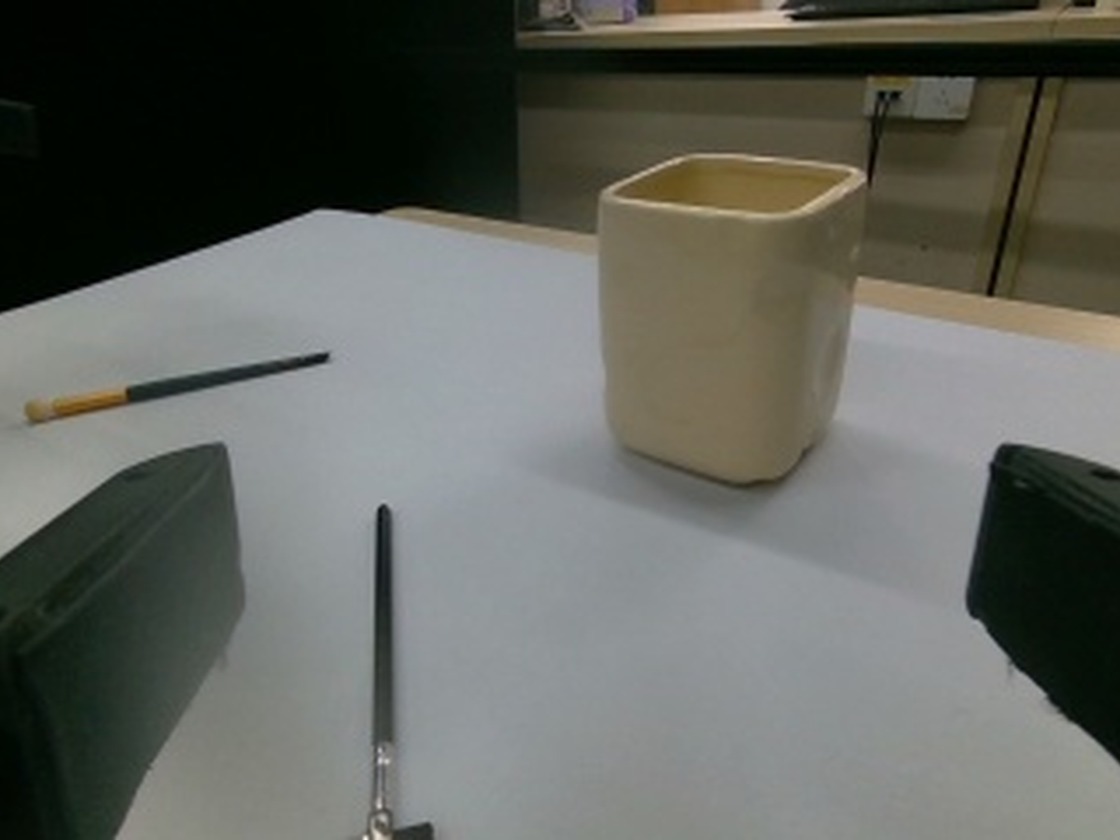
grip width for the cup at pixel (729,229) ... 9.3 centimetres
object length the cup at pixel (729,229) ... 13.6 centimetres
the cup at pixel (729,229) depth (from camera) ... 24.5 centimetres
